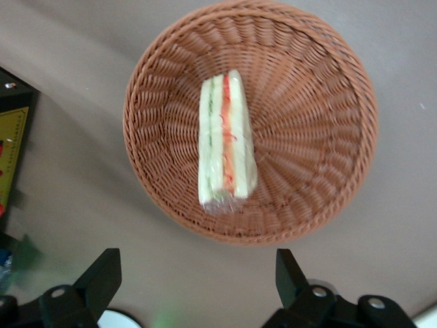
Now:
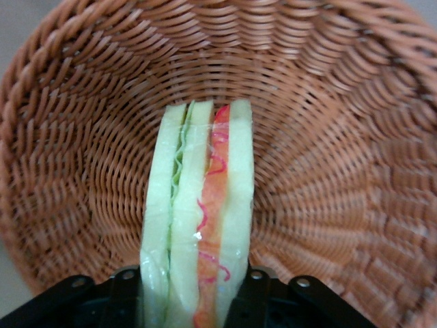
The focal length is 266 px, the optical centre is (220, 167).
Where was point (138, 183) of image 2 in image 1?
[194, 132]
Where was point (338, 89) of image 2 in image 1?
[284, 49]
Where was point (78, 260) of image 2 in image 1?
[173, 184]
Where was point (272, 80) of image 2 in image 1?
[248, 55]
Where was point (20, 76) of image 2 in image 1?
[133, 89]
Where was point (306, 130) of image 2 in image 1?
[273, 75]
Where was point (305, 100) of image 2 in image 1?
[268, 60]
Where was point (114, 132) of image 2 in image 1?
[175, 108]
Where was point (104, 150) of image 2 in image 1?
[172, 120]
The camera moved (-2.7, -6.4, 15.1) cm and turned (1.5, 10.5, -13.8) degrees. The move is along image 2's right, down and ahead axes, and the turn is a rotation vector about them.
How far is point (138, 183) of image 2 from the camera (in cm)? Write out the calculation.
Same point in image 1: (194, 132)
Lens distortion: small
With the camera's turn undone = (194, 132) rotated by (-1.5, -10.5, 13.8) degrees = (153, 127)
Disparity in y = 127 − 183 = -56 px
Pixels from centre = 127 − 167 = -40 px
Depth = (focal length × move down − pixels from centre × move ahead) / disparity = (266 × (-6.4) − (-40) × 15.1) / (-56) = (-1702.4 − (-604)) / (-56) = -1098.4 / (-56) = 19.6 cm
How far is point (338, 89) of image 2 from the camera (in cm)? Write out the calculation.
Same point in image 1: (284, 49)
Lens distortion: small
With the camera's turn undone = (284, 49) rotated by (-1.5, -10.5, 13.8) degrees = (258, 73)
Disparity in x = 258 − 338 = -80 px
Pixels from centre = 258 − 220 = 38 px
Depth = (focal length × move right − pixels from centre × move ahead) / disparity = (266 × (-2.7) − 38 × 15.1) / (-80) = (-718.2 − 573.8) / (-80) = -1292 / (-80) = 16.1 cm
